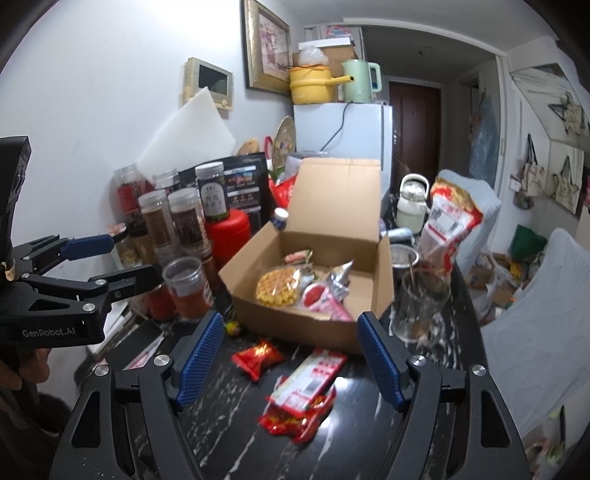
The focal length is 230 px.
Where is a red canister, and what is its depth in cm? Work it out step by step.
Location: (228, 235)
Edges: (212, 245), (249, 226)
Size in the image = sqrt((249 - 212)^2 + (245 - 226)^2) = 42 px
Actual size: about 9.1 cm
Distance from the camera = focal length * actual size / size in the image = 230 * 9.1 / 42 = 49.8 cm
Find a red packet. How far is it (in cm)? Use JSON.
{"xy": [263, 355], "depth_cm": 31.8}
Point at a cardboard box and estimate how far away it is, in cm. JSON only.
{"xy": [335, 204], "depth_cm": 53.9}
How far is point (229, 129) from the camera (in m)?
0.723
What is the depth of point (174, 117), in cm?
46.6
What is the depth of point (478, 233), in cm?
51.9
